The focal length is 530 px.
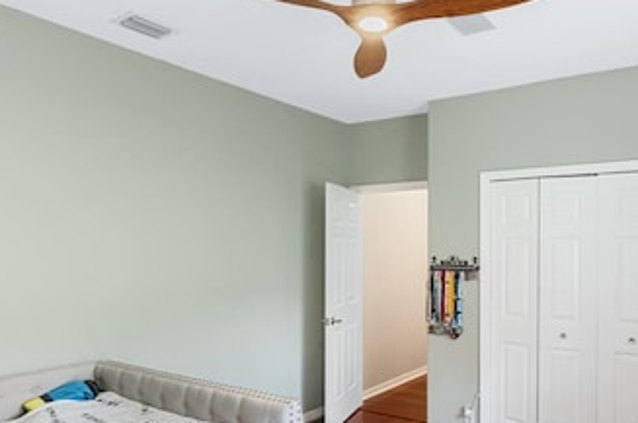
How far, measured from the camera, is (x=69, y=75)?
2.99m

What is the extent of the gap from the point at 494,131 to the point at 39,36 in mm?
2920

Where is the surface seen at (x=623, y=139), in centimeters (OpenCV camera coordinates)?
(199, -46, 334)

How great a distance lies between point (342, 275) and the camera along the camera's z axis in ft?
14.8

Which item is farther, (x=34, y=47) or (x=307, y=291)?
(x=307, y=291)

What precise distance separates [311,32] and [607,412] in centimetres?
302

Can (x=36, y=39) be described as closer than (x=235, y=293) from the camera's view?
Yes

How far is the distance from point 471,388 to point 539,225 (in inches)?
51.8

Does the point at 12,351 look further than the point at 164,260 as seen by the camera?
No

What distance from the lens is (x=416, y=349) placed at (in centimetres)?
616

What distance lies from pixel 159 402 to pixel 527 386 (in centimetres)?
250

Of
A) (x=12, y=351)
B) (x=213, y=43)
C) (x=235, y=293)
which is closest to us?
(x=12, y=351)

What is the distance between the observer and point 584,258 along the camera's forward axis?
3436 millimetres

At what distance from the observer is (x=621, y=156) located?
3341 millimetres

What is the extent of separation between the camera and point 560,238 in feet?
11.6

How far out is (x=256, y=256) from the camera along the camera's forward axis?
13.3 feet

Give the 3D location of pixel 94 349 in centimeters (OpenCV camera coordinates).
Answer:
(-125, 78, 299)

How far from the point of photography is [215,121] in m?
3.80

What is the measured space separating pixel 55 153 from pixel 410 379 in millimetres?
4507

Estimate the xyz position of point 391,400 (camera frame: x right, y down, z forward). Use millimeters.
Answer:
(733, 1898, 5118)

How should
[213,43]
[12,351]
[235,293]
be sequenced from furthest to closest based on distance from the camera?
[235,293]
[213,43]
[12,351]

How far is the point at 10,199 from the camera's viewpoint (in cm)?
272

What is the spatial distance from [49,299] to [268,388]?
1827 millimetres
